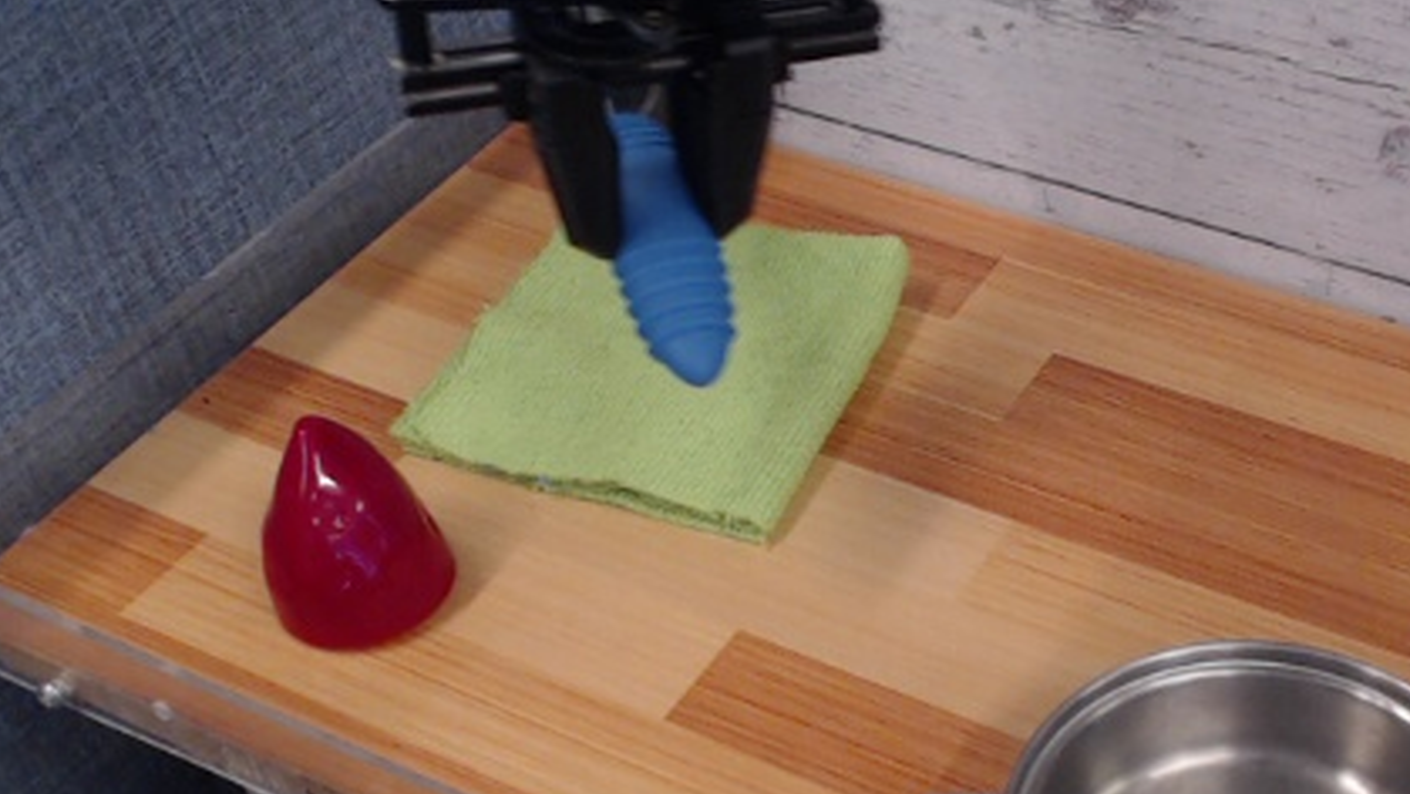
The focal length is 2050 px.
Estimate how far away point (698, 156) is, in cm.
45.9
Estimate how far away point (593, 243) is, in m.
0.442
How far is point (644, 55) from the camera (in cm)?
42.1
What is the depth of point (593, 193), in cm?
43.1
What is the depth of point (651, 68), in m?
0.424
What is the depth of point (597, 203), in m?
0.434
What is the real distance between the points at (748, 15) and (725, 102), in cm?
1.8
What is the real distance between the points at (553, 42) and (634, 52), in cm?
1.7
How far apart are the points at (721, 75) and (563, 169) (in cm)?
3.8
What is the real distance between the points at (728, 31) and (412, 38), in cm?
6.3
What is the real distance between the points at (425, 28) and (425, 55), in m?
0.006
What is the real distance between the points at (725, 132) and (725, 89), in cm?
1.1
